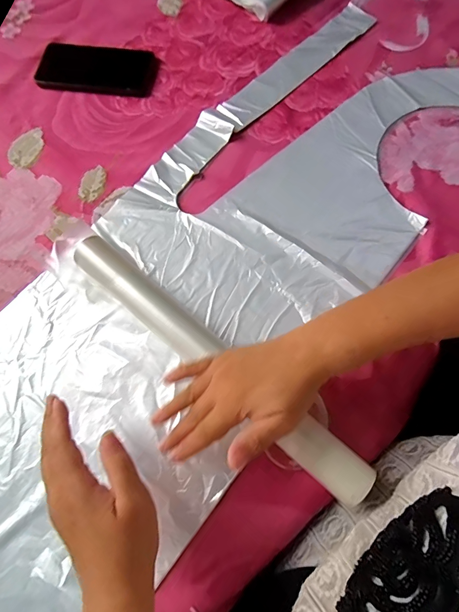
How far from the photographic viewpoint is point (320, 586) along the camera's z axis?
0.888ft

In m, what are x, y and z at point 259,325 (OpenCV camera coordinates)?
(0.032, 0.021, 0.381)

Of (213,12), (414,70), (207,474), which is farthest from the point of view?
(213,12)

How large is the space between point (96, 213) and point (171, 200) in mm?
93

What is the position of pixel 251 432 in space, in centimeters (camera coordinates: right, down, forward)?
(1.6, 9.1, 25.7)

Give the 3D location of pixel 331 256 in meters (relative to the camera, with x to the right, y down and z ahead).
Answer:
(0.115, -0.056, 0.401)

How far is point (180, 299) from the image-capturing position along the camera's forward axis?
39.3 centimetres

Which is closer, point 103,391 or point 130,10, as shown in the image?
point 103,391

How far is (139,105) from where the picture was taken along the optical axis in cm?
48.6

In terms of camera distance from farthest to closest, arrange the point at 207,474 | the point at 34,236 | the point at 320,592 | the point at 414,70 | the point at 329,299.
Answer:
the point at 414,70, the point at 34,236, the point at 329,299, the point at 207,474, the point at 320,592

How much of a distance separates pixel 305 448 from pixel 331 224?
0.250 m

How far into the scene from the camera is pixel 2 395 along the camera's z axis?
365mm

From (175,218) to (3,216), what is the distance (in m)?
0.211

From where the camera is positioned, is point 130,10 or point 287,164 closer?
point 287,164

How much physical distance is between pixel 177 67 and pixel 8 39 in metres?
0.268

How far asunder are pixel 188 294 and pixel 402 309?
8.52 inches

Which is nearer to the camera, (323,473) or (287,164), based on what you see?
(323,473)

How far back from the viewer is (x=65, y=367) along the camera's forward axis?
372 millimetres

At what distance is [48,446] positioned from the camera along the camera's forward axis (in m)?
0.259

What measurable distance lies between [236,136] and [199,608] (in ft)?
1.650

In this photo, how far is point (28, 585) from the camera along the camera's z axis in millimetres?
307

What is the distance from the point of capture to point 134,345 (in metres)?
0.375

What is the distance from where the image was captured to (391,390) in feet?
1.187
